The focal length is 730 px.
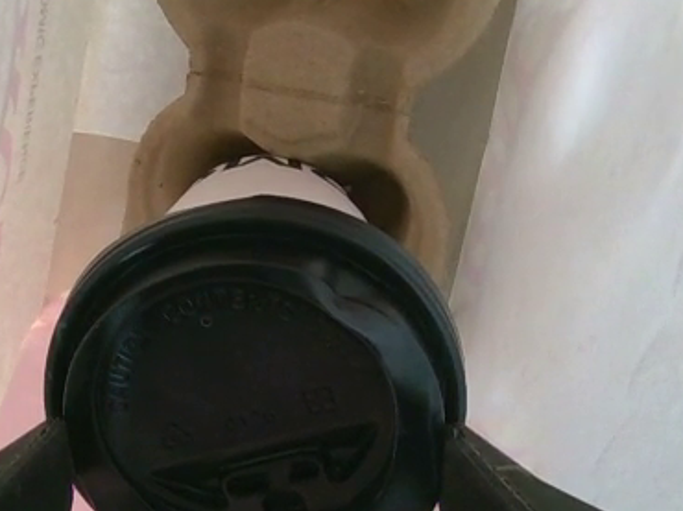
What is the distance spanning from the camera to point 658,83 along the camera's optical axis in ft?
0.75

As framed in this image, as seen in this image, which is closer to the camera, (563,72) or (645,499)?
(563,72)

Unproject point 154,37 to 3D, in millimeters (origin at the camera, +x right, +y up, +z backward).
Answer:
(-65, 74, -252)

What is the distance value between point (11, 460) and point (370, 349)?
6.0 centimetres

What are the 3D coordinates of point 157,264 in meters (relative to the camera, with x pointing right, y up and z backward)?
(-0.031, -0.002, -0.120)

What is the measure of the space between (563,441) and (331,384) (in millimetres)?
163

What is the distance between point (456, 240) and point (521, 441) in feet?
0.25

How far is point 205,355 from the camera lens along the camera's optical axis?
0.12 m

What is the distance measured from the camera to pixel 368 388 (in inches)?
4.88

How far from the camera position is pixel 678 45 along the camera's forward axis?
0.23 m

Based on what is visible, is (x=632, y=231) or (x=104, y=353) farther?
(x=632, y=231)

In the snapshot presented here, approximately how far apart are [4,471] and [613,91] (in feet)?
0.67

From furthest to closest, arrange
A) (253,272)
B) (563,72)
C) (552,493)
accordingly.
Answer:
(563,72), (253,272), (552,493)

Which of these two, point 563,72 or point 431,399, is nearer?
point 431,399

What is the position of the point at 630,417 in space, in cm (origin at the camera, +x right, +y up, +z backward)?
(9.9, -5.6, -25.0)

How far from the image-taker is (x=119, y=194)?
26.6 cm

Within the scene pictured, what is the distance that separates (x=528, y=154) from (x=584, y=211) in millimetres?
26

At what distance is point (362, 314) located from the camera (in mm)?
122

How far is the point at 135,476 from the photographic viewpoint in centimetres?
12.8

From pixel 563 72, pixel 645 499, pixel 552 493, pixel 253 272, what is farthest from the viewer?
pixel 645 499

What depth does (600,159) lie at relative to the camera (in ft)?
0.78

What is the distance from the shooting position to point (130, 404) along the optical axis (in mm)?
124

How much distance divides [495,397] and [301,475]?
0.487 ft
